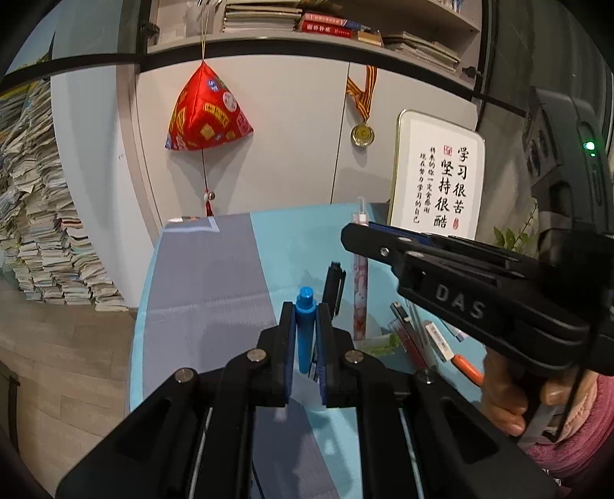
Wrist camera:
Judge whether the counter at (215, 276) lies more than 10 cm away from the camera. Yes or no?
Yes
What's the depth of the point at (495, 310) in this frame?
5.4 cm
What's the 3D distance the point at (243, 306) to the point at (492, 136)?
98.0 cm
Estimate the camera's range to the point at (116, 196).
43.8 cm
